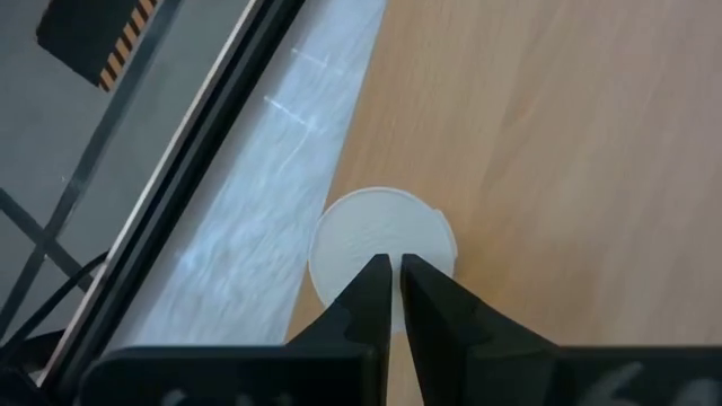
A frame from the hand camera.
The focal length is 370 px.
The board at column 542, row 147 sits 0.16 metres from the camera.
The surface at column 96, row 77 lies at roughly 1.49 metres from the camera.
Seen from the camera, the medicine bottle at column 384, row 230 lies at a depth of 0.11 metres.
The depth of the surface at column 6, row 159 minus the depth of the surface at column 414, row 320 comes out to 1.53 metres.
